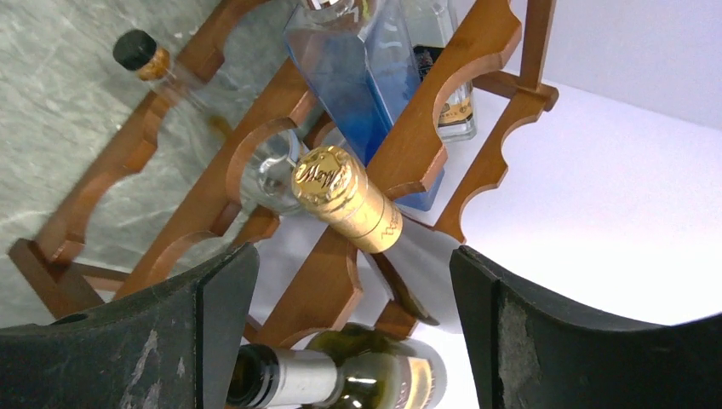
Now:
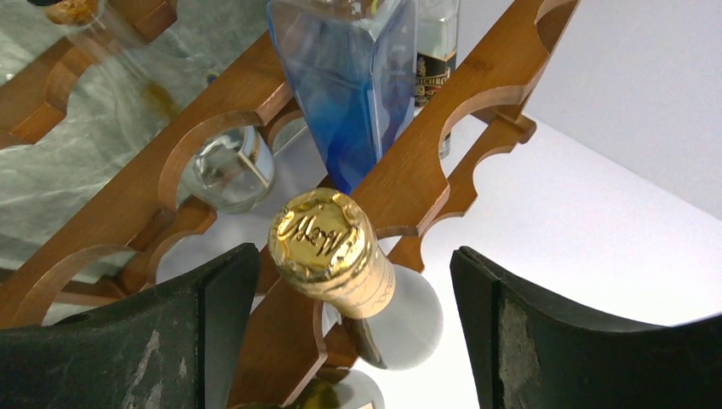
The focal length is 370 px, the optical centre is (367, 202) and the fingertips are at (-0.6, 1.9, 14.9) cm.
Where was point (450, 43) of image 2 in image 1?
[449, 32]
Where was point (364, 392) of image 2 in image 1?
[421, 352]
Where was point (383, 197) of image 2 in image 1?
[392, 164]
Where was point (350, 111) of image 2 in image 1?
[362, 103]
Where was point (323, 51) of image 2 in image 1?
[332, 60]
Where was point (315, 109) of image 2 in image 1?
[337, 108]
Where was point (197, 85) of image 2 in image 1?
[246, 109]
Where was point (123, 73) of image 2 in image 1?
[193, 110]
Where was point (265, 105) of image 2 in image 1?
[295, 110]
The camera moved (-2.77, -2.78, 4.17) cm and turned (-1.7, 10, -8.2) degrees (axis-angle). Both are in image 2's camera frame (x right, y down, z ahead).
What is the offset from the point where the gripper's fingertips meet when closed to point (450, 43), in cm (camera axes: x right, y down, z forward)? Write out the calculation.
Match in image 1: (449, 32)
Lens distortion: small
Without the rotation = (449, 32) rotated by (1.7, -10, 8.2) degrees = (408, 32)
Disparity in x = 408 - 450 = -42 px
Pixels from centre = 408 - 367 = 41 px
Depth = (focal length × move right - pixels from centre × move ahead) / disparity = (370 × (-2.77) - 41 × 4.17) / (-42) = (-1024.9 - 170.97) / (-42) = -1195.87 / (-42) = 28.5 cm
Right of the camera = (x - centre x) × depth / focal length = (450 - 367) × 28.5 / 370 = 6.4 cm
Down from the camera = (y - centre y) × depth / focal length = (43 - 202) × 28.5 / 370 = -12.2 cm
Offset = (right, down, depth) - fingertips = (6.4, -12.2, 28.5) - (-0.6, 1.9, 14.9) = (7.0, -14.1, 13.6) cm
Would the fingertips close on that exact spot? no
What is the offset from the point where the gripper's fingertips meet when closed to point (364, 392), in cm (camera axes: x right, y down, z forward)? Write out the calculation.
Match in image 1: (421, 352)
Lens distortion: small
Without the rotation = (421, 352) rotated by (1.7, -10, 8.2) degrees = (335, 340)
Disparity in y = 340 - 392 = -52 px
Pixels from centre = 340 - 202 = 138 px
Depth = (focal length × move down - pixels from centre × move ahead) / disparity = (370 × (-2.78) - 138 × 4.17) / (-52) = (-1028.6 - 575.46) / (-52) = -1604.06 / (-52) = 30.8 cm
Right of the camera = (x - centre x) × depth / focal length = (364 - 367) × 30.8 / 370 = -0.2 cm
Down from the camera = (y - centre y) × depth / focal length = (392 - 202) × 30.8 / 370 = 15.8 cm
Offset = (right, down, depth) - fingertips = (-0.2, 15.8, 30.8) - (-0.6, 1.9, 14.9) = (0.4, 13.9, 15.9) cm
Would the fingertips close on that exact spot? no
